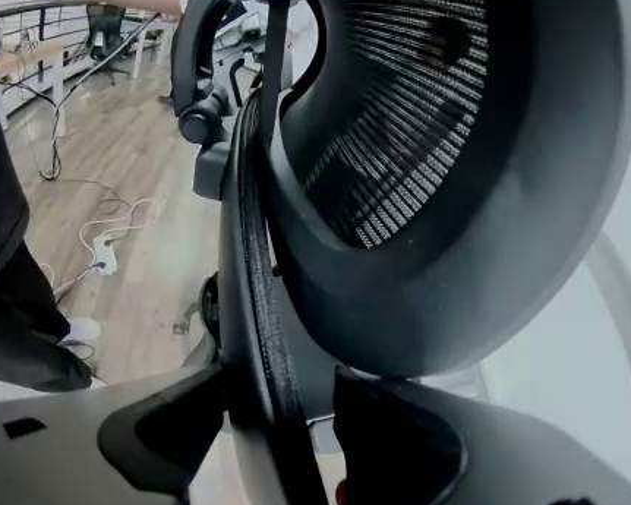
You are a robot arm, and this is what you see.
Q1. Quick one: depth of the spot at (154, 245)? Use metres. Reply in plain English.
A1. The spot at (154, 245) is at a depth of 1.35 meters.

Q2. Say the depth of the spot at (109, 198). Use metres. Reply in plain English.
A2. Judging by eye, the spot at (109, 198) is 1.32 meters from the camera.

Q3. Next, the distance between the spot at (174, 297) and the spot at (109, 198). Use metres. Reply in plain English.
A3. The 3D distance between the spot at (174, 297) and the spot at (109, 198) comes to 1.07 meters.

